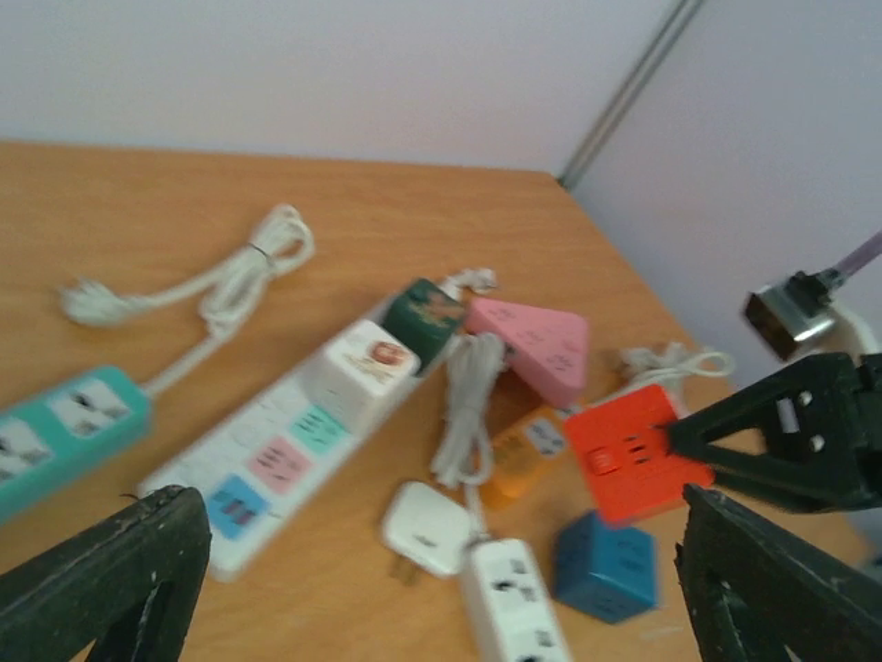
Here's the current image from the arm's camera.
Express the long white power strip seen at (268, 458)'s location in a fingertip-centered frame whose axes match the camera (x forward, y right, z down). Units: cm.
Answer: [28.0, -11.8, 5.8]
